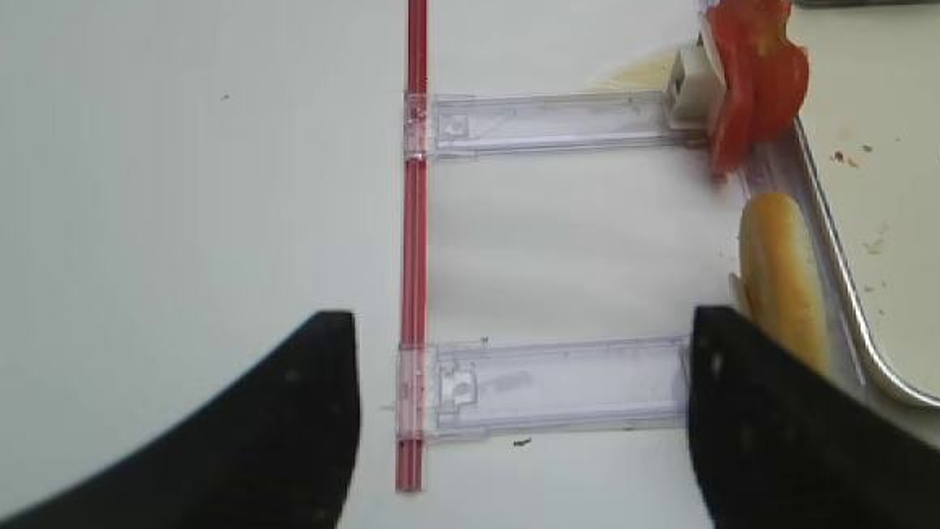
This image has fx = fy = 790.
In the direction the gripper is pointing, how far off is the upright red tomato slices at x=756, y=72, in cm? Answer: Approximately 25.8cm.
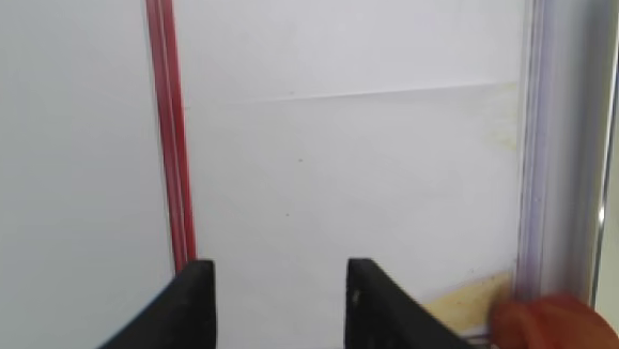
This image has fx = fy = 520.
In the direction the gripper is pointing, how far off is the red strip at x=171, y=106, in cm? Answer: Approximately 12.0cm.
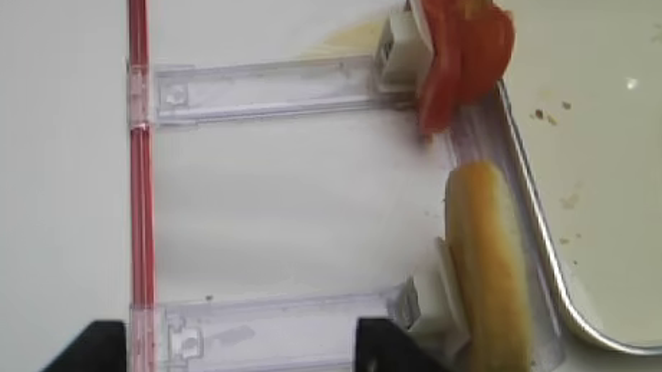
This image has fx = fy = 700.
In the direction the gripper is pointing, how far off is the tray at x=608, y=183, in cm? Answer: Approximately 22.8cm.
